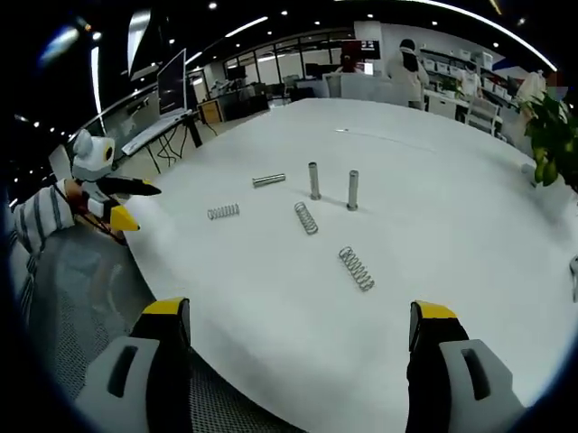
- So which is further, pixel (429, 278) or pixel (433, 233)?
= pixel (433, 233)
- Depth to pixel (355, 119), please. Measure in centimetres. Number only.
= 59.3
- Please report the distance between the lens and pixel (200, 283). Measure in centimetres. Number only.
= 20.8
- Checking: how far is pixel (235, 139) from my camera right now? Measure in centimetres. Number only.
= 59.2
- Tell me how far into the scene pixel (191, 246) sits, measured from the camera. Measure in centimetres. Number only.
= 25.4
